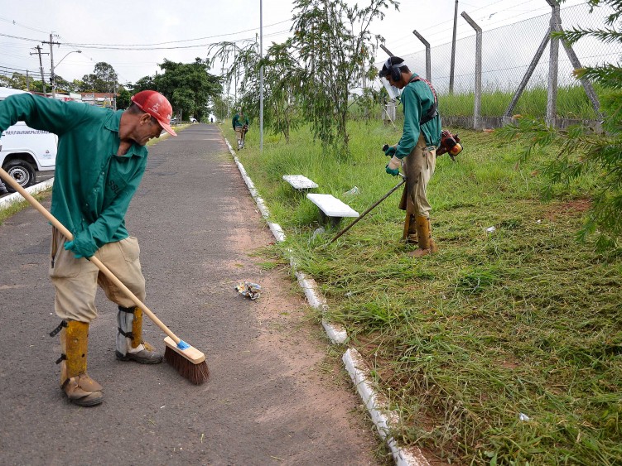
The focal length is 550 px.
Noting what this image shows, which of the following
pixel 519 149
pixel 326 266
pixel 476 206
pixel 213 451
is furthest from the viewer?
pixel 519 149

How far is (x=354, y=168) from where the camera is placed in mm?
10366

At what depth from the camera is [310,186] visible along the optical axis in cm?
851

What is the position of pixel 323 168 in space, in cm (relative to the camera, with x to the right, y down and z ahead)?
(25, -128, 1082)

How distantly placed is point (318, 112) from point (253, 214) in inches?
145

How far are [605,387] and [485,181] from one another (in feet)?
17.0

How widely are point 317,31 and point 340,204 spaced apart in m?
5.71

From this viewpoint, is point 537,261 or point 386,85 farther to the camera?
point 386,85

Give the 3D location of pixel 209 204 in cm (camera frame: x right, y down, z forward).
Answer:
(-177, -49, 955)

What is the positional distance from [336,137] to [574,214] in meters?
6.81

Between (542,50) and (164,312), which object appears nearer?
(164,312)

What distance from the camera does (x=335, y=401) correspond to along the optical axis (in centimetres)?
323

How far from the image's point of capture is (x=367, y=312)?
13.5 feet

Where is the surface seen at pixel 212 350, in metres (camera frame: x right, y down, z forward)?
(-0.70, 0.83, 3.87)

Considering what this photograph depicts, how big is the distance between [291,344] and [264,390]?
639 mm

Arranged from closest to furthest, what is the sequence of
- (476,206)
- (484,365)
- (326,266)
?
(484,365) < (326,266) < (476,206)

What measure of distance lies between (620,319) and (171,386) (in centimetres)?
290

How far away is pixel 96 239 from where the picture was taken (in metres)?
3.14

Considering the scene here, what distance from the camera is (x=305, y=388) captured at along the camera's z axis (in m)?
3.38

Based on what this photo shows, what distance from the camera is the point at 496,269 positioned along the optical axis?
15.2 ft

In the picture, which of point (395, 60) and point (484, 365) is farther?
point (395, 60)

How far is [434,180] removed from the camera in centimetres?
854

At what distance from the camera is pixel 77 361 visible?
3.17 meters
